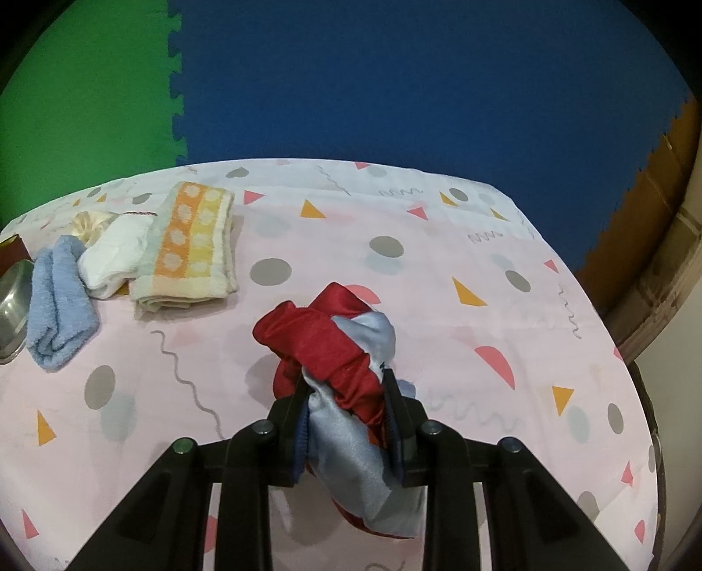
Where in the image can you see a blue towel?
(57, 302)

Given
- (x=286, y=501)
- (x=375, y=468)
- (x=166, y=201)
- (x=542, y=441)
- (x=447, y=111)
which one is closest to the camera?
(x=375, y=468)

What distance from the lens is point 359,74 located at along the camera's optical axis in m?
0.27

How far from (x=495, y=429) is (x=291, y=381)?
0.12 metres

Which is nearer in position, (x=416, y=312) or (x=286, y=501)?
(x=286, y=501)

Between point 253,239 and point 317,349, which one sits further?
point 253,239

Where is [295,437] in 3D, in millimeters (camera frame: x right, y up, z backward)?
(-15, -39, -71)

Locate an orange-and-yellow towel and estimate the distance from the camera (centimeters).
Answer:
(189, 245), 16.4 centimeters

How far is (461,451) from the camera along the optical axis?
0.202 ft

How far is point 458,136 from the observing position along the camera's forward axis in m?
0.34

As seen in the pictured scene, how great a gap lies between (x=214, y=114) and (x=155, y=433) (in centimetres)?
40.1

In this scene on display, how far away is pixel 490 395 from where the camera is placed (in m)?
0.15

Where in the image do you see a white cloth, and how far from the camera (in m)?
(116,254), 0.153 m

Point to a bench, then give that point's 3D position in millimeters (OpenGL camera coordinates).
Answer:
(438, 272), at (78, 26, -219)

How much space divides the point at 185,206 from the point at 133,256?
2.26 inches

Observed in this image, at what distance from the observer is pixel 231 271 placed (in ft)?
0.59

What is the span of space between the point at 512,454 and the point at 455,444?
18 mm

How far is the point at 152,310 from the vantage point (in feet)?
0.48

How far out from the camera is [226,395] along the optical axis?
129mm

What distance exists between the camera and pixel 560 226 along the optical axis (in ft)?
1.51

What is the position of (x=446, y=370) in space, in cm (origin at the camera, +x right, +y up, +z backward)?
(6.2, -4.2, -15.7)
